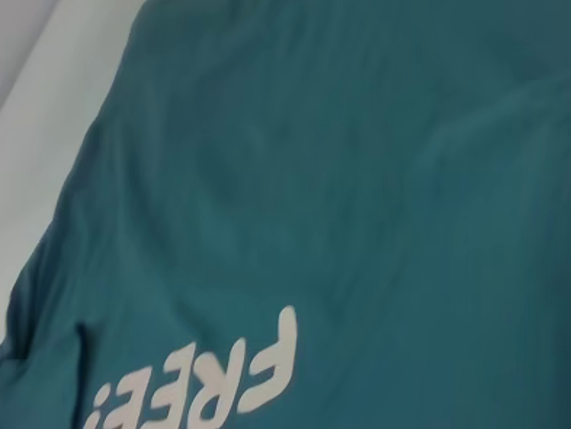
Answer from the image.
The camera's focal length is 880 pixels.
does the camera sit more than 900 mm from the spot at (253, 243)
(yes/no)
No.
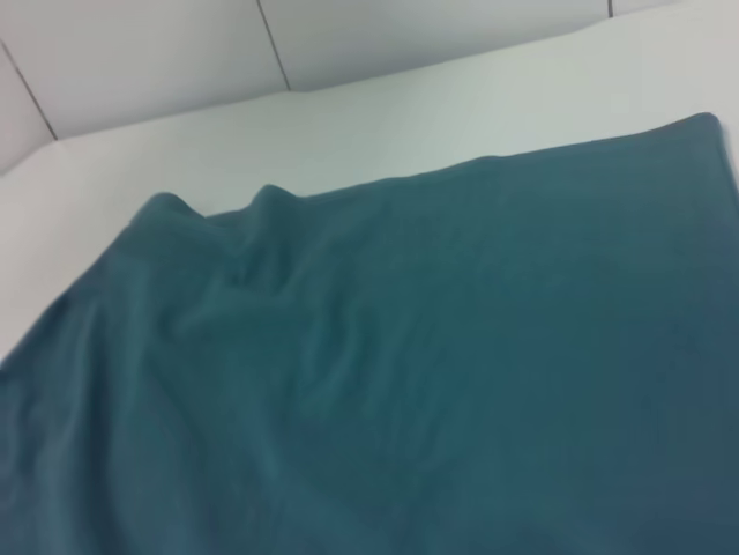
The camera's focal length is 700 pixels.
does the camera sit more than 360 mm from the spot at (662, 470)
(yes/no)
No.
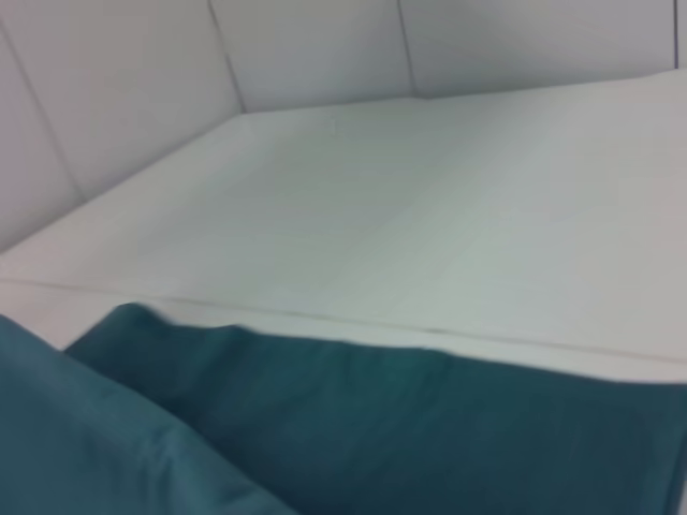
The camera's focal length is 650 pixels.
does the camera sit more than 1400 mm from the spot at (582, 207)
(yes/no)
No.
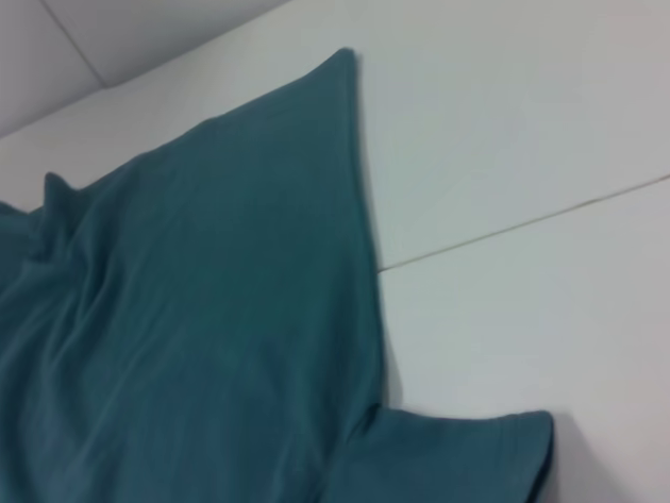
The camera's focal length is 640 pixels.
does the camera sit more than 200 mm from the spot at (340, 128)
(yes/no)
Yes.
